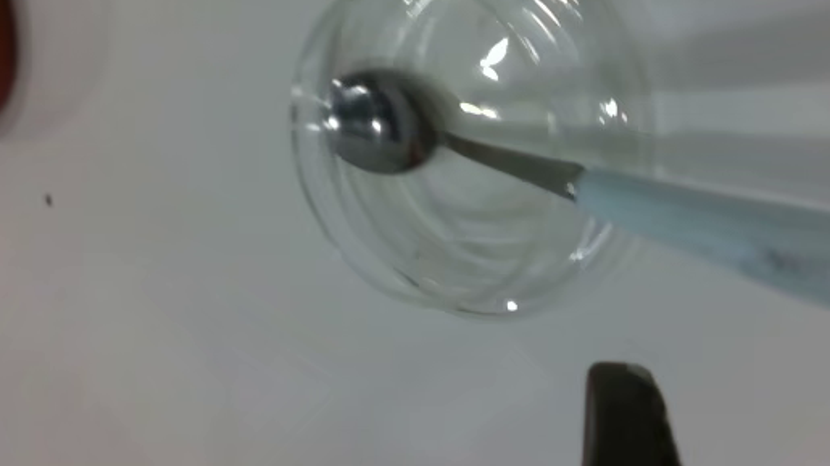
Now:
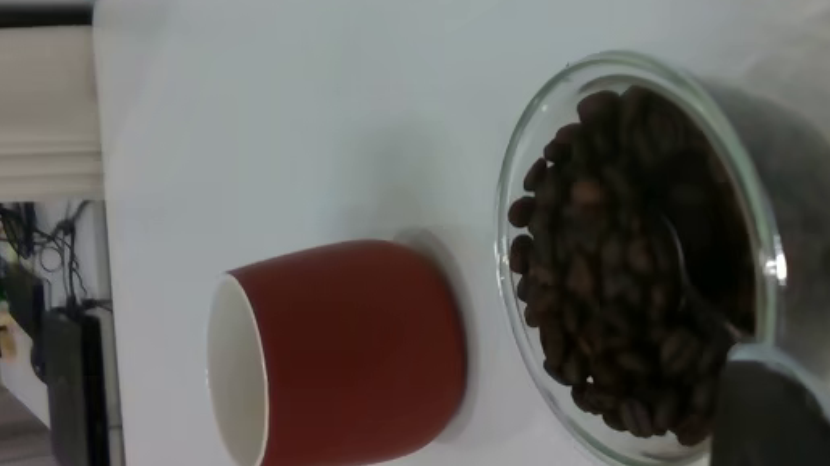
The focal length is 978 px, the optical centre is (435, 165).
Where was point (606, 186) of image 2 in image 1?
out of view
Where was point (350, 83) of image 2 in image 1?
out of view
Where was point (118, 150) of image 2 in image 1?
out of view
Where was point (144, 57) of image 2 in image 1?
out of view
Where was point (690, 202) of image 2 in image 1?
out of view
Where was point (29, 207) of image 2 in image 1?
out of view
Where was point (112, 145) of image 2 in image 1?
out of view
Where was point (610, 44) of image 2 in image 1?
out of view
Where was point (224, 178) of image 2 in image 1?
out of view
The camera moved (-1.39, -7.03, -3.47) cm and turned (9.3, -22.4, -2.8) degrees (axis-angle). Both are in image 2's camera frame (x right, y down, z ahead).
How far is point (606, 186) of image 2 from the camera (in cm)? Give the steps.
Same point in image 1: out of view, so can't triangulate
Depth by eye ≈ 21.0 cm
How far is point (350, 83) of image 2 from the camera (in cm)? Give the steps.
Same point in image 1: out of view, so can't triangulate
Depth by eye ≈ 48.5 cm
